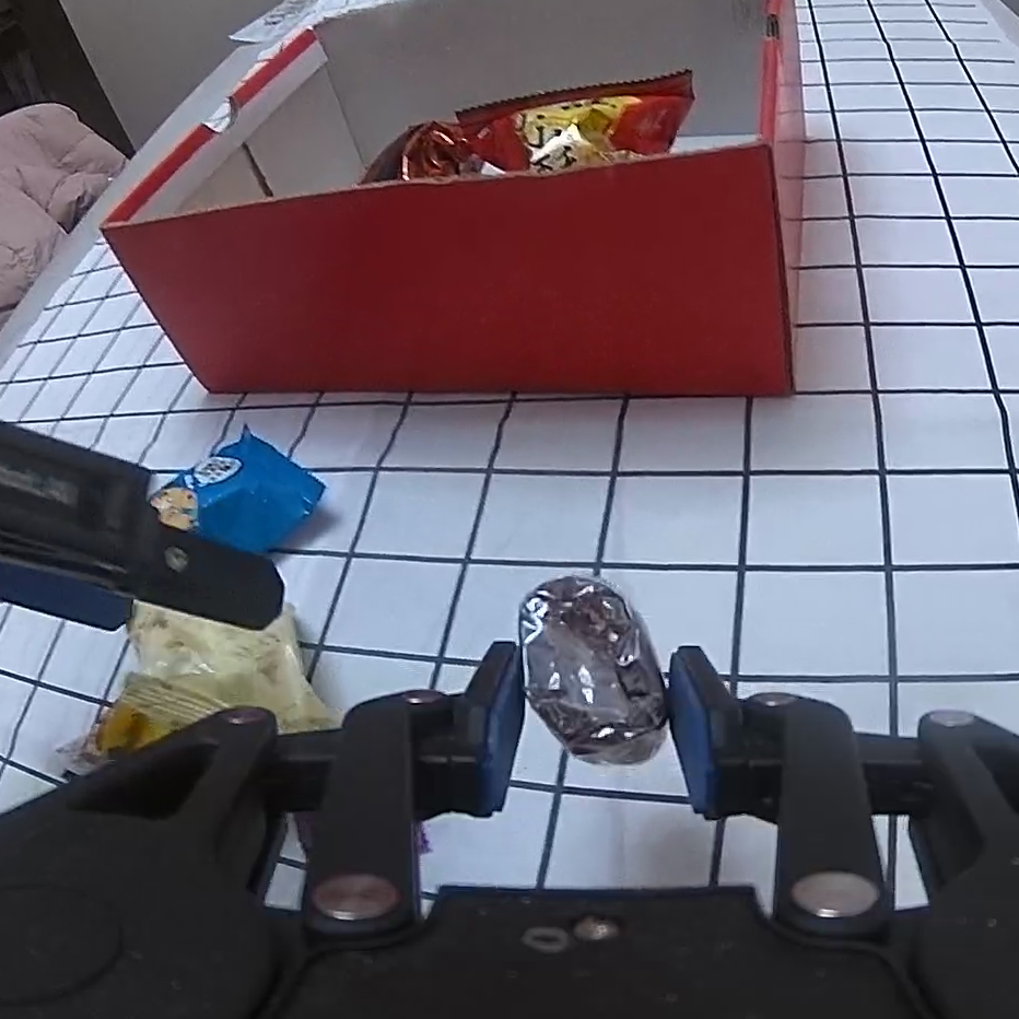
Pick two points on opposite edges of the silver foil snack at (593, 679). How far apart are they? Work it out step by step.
Physical span ≈ 3.3 cm
Endpoints: (580, 576), (605, 764)
Span in pixels = √((605 - 580)² + (764 - 576)²) = 190 px
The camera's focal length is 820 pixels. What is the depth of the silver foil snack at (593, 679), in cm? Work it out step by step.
Distance from the camera = focal length · physical span / span in pixels = 820 · 3.3 / 190 = 14.2 cm
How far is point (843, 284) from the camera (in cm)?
33.4
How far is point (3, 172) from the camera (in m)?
0.911
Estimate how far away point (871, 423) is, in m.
0.284
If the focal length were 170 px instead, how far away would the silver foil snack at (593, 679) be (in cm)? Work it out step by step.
Distance from the camera = focal length · physical span / span in pixels = 170 · 3.3 / 190 = 3.0 cm
